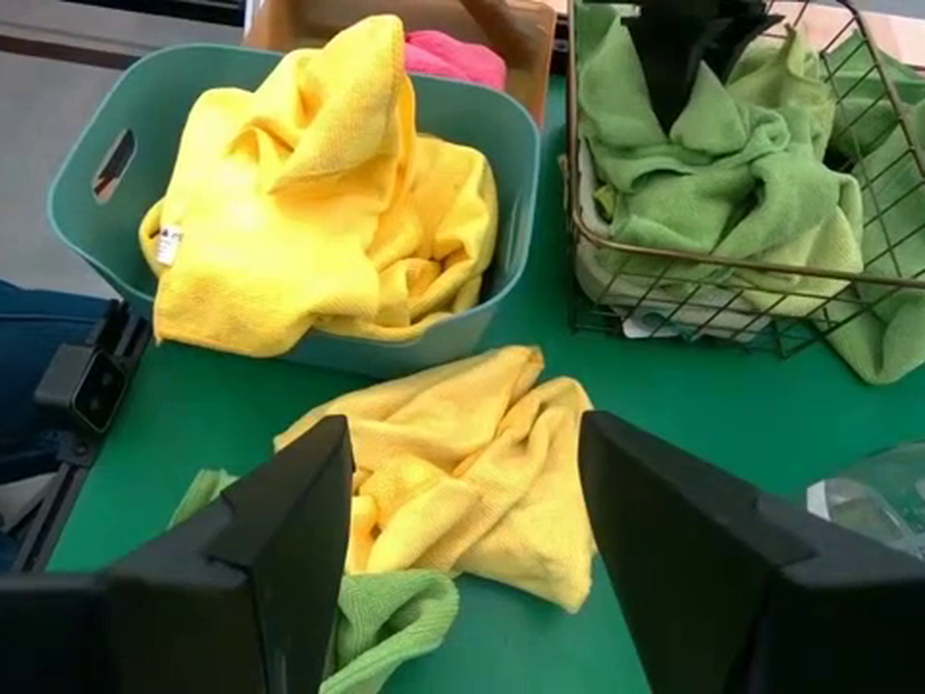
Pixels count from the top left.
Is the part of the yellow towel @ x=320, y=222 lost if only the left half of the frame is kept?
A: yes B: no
B
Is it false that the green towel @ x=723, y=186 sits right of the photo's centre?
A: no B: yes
A
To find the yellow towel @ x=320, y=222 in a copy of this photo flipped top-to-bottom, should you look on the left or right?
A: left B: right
A
